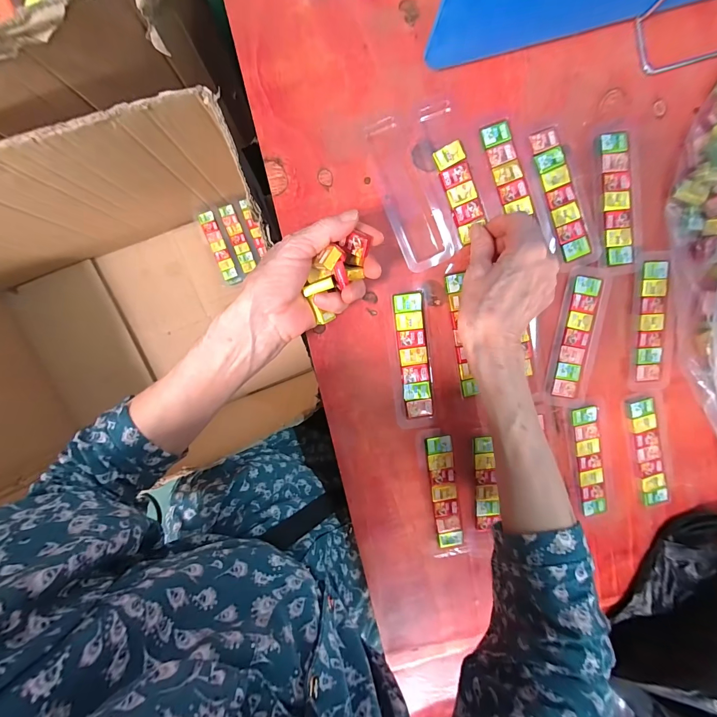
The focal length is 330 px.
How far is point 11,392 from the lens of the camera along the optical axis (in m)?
0.574

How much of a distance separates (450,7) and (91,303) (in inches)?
28.68

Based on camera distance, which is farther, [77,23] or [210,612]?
[77,23]

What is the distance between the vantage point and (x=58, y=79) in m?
0.351

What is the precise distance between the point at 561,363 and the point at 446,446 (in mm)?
142

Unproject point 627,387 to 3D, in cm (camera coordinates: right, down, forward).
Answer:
(27.8, 3.0, 33.7)

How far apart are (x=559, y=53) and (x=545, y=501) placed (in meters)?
0.388

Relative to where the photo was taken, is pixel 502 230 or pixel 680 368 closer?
pixel 502 230

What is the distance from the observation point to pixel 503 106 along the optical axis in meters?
0.299

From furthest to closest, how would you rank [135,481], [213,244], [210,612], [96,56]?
1. [213,244]
2. [96,56]
3. [135,481]
4. [210,612]

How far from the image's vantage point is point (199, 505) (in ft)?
1.111

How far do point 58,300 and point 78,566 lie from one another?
0.675m

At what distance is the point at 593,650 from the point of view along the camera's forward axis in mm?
211

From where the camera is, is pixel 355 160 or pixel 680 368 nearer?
pixel 355 160

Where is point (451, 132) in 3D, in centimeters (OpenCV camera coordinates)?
(8.4, -20.4, 29.4)

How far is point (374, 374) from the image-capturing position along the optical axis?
315 mm

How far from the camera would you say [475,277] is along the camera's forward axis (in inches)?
10.51

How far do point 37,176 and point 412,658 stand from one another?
706 mm

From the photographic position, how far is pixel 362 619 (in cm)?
36.3

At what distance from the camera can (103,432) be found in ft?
0.838

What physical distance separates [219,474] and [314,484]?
0.110m

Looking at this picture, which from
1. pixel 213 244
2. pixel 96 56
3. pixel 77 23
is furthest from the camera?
pixel 213 244

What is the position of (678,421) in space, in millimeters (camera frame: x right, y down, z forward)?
(342, 68, 348)
